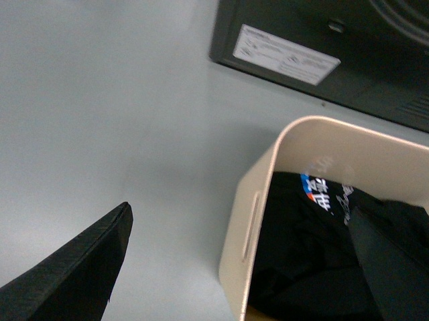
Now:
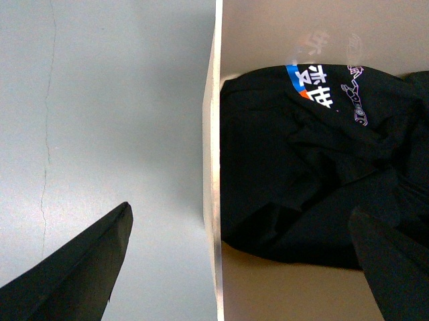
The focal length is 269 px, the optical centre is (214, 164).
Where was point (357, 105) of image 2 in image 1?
[346, 213]
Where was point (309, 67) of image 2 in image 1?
[316, 179]
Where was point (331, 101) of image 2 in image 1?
[328, 206]
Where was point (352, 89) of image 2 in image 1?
[344, 201]
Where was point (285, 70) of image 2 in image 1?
[299, 176]
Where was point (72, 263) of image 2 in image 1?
on the gripper
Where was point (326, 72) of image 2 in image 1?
[327, 185]
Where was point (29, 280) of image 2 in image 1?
on the gripper
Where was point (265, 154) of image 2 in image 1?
[275, 232]
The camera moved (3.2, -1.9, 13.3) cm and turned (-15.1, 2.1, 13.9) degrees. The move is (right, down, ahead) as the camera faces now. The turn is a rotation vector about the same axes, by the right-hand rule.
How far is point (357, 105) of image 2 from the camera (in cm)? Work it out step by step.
Match in image 1: (346, 213)
Lens distortion: small
Without the rotation = (346, 213) rotated by (15.1, -2.1, -13.9) degrees = (334, 111)
Parallax in x = 334 - 357 = -23 px
Pixels from centre = 334 - 214 = 120 px
Depth = (focal length × move right - pixels from centre × move ahead) / parallax = (269 × 3.2 - 120 × 13.3) / (-23) = (860.8 - 1596) / (-23) = -735.2 / (-23) = 32.0 cm
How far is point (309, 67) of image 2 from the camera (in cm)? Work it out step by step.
Match in image 1: (316, 179)
Lens distortion: small
Without the rotation = (316, 179) rotated by (15.1, -2.1, -13.9) degrees = (300, 84)
Parallax in y = 84 - 67 = 17 px
Pixels from centre = 84 - 164 = -80 px
Depth = (focal length × move down - pixels from centre × move ahead) / parallax = (269 × (-1.9) - (-80) × 13.3) / 17 = (-511.1 - (-1064)) / 17 = 552.9 / 17 = 32.5 cm
